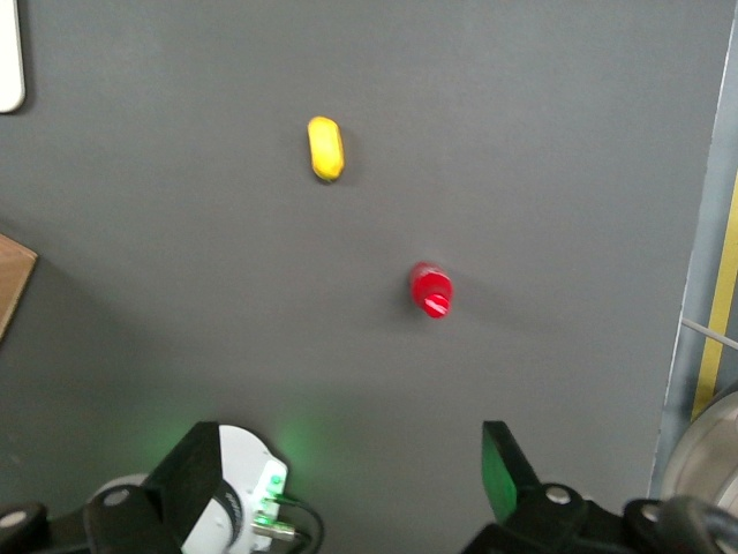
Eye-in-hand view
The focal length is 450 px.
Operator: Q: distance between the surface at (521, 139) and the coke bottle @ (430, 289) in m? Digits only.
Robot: 0.281
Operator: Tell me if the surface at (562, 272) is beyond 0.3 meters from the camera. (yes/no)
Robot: Yes.
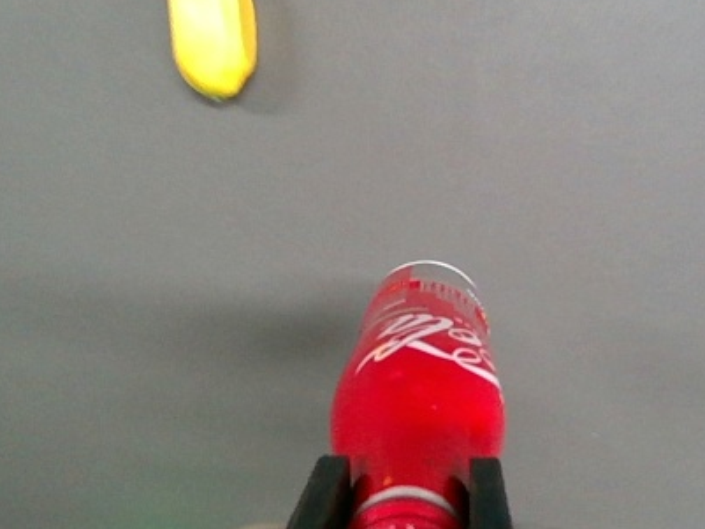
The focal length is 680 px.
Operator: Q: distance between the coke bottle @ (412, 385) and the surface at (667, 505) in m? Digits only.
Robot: 0.426
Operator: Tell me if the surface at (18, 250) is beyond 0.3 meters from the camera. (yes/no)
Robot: Yes.
